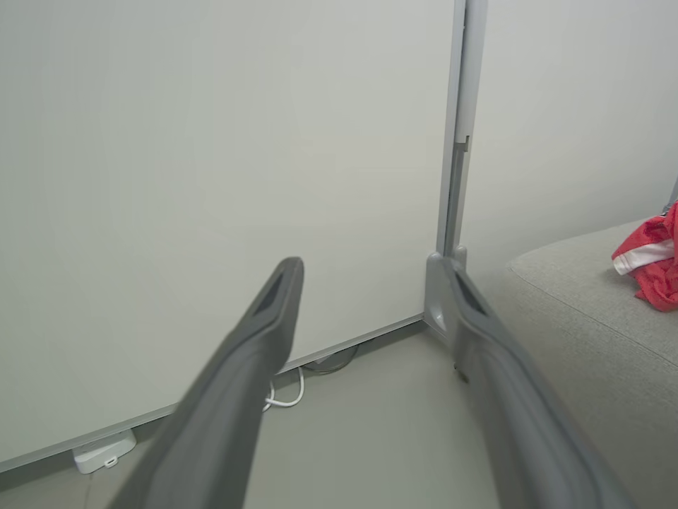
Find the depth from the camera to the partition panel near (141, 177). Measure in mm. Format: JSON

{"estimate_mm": 510}

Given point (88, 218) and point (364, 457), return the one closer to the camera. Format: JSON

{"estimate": "point (88, 218)"}

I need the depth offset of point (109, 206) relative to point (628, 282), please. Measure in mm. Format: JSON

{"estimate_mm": 100}

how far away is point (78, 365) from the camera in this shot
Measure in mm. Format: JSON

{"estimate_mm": 575}

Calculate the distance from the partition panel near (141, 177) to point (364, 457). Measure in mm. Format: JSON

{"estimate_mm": 583}

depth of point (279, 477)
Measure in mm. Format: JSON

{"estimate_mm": 606}

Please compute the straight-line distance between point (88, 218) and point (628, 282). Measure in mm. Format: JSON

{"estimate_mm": 735}

